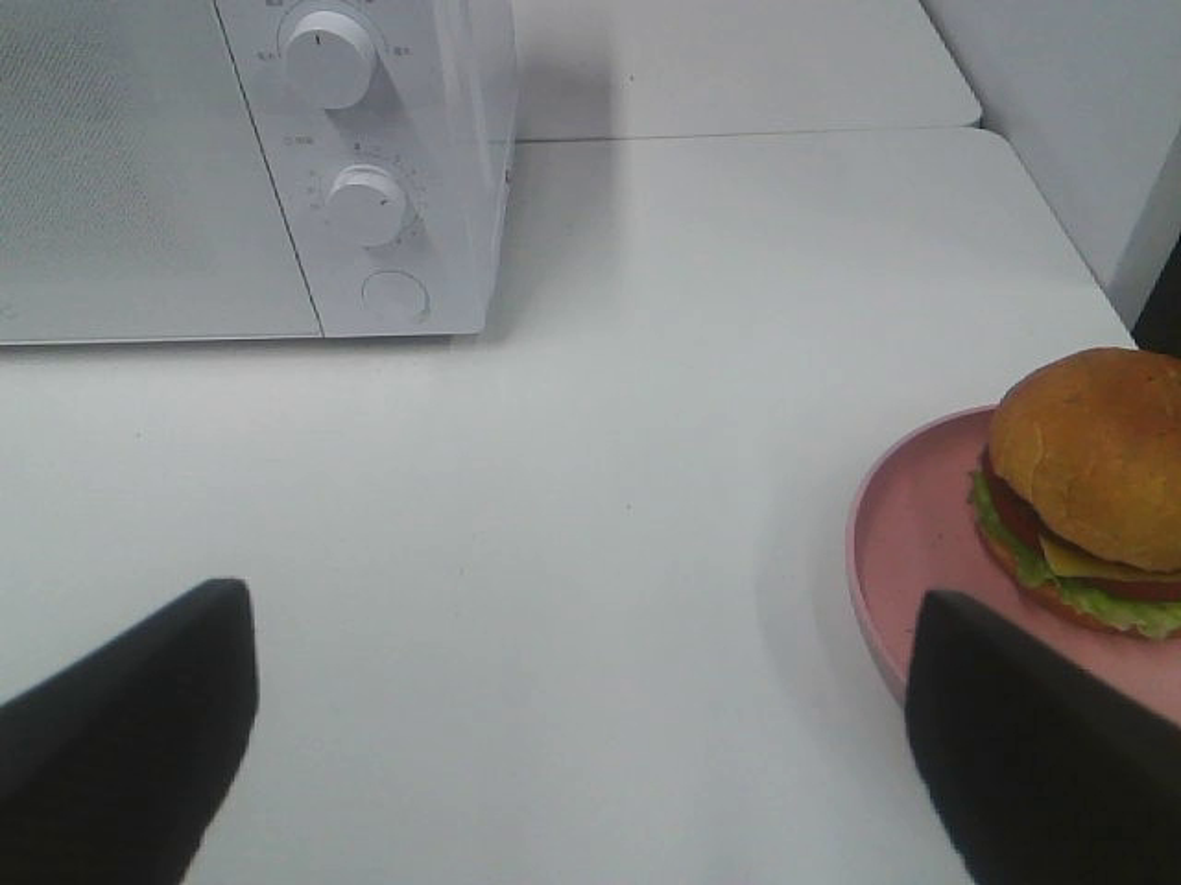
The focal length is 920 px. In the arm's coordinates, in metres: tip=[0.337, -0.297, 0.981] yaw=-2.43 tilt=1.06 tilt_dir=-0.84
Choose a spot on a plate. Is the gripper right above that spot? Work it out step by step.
Plate: at (914, 535)
Where the gripper would land: below the picture
Gap right in the picture ≈ 0.147 m
Gap up in the picture ≈ 0.172 m
Picture right, in the arm's axes = (cos(yaw), sin(yaw)) = (cos(-2.43), sin(-2.43)) = (-0.757, -0.653)
Picture up, in the arm's axes = (-sin(yaw), cos(yaw)) = (0.653, -0.757)
Move = gap right * picture right + gap up * picture up = 0.147 * (-0.757, -0.653) + 0.172 * (0.653, -0.757) = (0.001, -0.226) m
Target = tip + move = (0.337, -0.297) + (0.001, -0.226) = (0.338, -0.523) m
Length of the move = sqrt(0.001^2 + (-0.226)^2) = 0.226 m
Lined up (within 0.02 m)? 0.226 >= 0.02, so no
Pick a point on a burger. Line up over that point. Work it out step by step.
Burger: at (1089, 452)
Where the gripper would land: below the picture
Gap right in the picture ≈ 0.187 m
Gap up in the picture ≈ 0.156 m
Picture right, in the arm's axes = (cos(yaw), sin(yaw)) = (cos(-2.43), sin(-2.43)) = (-0.757, -0.653)
Picture up, in the arm's axes = (-sin(yaw), cos(yaw)) = (0.653, -0.757)
Move = gap right * picture right + gap up * picture up = 0.187 * (-0.757, -0.653) + 0.156 * (0.653, -0.757) = (-0.040, -0.240) m
Target = tip + move = (0.337, -0.297) + (-0.040, -0.240) = (0.297, -0.537) m
Length of the move = sqrt((-0.040)^2 + (-0.240)^2) = 0.243 m
Already lined up (within 0.02 m)? 0.243 >= 0.02, so no
